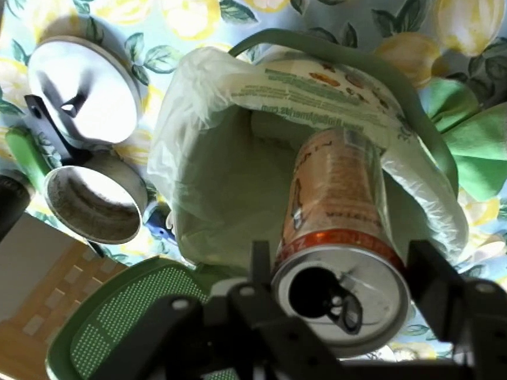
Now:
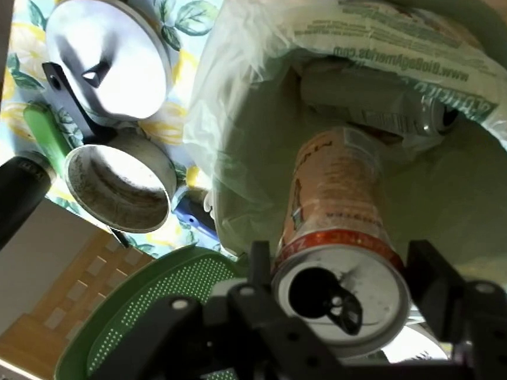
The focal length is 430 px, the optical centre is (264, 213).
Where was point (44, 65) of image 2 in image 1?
[26, 97]
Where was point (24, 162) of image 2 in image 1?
[6, 180]
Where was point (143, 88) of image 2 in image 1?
[116, 116]
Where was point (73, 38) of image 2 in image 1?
[52, 74]
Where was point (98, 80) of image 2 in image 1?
[75, 110]
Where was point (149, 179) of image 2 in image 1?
[123, 196]
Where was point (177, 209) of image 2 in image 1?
[149, 222]
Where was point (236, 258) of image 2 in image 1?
[194, 267]
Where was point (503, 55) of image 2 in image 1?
[408, 101]
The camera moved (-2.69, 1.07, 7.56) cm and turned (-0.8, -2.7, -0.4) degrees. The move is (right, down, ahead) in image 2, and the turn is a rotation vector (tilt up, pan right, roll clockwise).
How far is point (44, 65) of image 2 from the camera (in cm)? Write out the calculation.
Same point in image 1: (26, 97)
Lens distortion: small
With the camera's turn undone = (26, 97) rotated by (0.8, 2.7, 0.4) degrees = (52, 92)
Parallax in y = 92 - 65 = 27 px
Pixels from centre = 92 - 213 = -121 px
Depth = (focal length × move down - pixels from centre × move ahead) / parallax = (430 × 1.07 - (-121) × 7.56) / 27 = (460.1 - (-914.76)) / 27 = 1374.86 / 27 = 50.9 cm
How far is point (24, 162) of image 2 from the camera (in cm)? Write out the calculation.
Same point in image 1: (6, 180)
Lens distortion: small
With the camera's turn undone = (6, 180) rotated by (0.8, 2.7, 0.4) degrees = (33, 173)
Parallax in y = 173 - 162 = 11 px
Pixels from centre = 173 - 213 = -40 px
Depth = (focal length × move down - pixels from centre × move ahead) / parallax = (430 × 1.07 - (-40) × 7.56) / 11 = (460.1 - (-302.4)) / 11 = 762.5 / 11 = 69.3 cm
